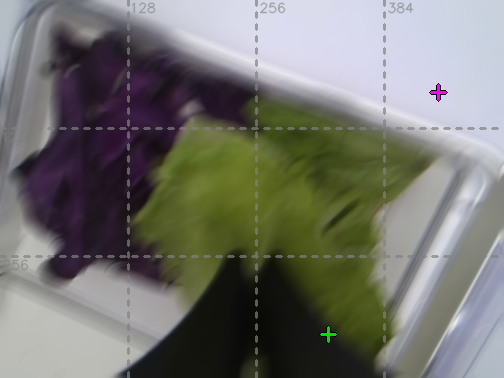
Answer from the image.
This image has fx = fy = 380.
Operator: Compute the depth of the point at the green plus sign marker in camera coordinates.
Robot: about 3.0 inches
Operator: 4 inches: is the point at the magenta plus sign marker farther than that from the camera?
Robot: yes
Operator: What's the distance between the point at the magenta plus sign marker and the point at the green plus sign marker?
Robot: about 6.1 inches
